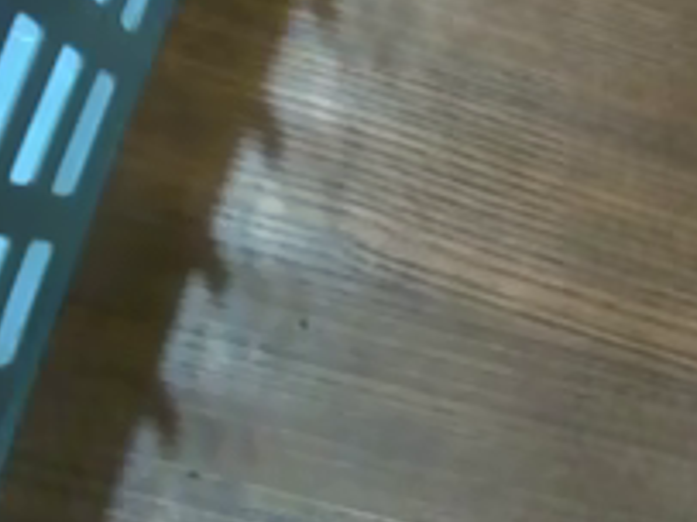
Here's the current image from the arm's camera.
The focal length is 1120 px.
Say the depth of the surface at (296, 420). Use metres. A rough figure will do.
About 0.28 metres
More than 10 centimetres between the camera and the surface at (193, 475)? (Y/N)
Y
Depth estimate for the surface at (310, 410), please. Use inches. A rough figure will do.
About 11 inches
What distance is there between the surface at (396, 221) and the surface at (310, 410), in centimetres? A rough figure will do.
About 5 centimetres
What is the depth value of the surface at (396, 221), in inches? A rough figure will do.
About 11 inches
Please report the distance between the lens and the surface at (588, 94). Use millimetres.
About 272 millimetres
